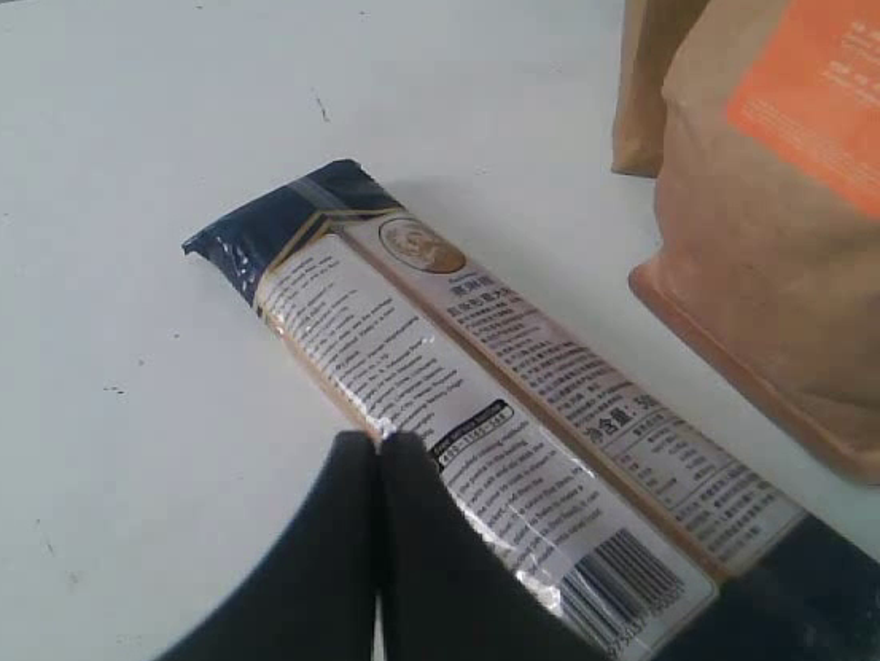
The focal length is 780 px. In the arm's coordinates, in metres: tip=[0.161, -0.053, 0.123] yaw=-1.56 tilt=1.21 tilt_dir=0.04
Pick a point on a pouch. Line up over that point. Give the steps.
Pouch: at (783, 220)
Spot straight below the gripper: below the picture
Error right in the picture ≈ 0.126 m
Error up in the picture ≈ 0.130 m
Picture right, in the arm's axes = (cos(yaw), sin(yaw)) = (cos(-1.56), sin(-1.56)) = (0.011, -1.000)
Picture up, in the arm's axes = (-sin(yaw), cos(yaw)) = (1.000, 0.011)
Move = error right × picture right + error up × picture up = 0.126 × (0.011, -1.000) + 0.130 × (1.000, 0.011) = (0.131, -0.125) m
Goal = tip + move = (0.161, -0.053) + (0.131, -0.125) = (0.292, -0.178) m
Length of the move = √(0.131² + (-0.125)²) = 0.181 m
Lined up before moving (within 0.02 m)? 0.181 ≥ 0.02, so no
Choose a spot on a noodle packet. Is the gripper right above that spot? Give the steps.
Noodle packet: at (498, 394)
Spot straight below the gripper: below the picture
Error right in the picture ≈ 0.038 m
Error up in the picture ≈ 0.108 m
Picture right, in the arm's axes = (cos(yaw), sin(yaw)) = (cos(-1.56), sin(-1.56)) = (0.011, -1.000)
Picture up, in the arm's axes = (-sin(yaw), cos(yaw)) = (1.000, 0.011)
Move = error right × picture right + error up × picture up = 0.038 × (0.011, -1.000) + 0.108 × (1.000, 0.011) = (0.108, -0.037) m
Goal = tip + move = (0.161, -0.053) + (0.108, -0.037) = (0.269, -0.090) m
Length of the move = √(0.108² + (-0.037)²) = 0.114 m
Lined up (within 0.02 m)? 0.114 ≥ 0.02, so no
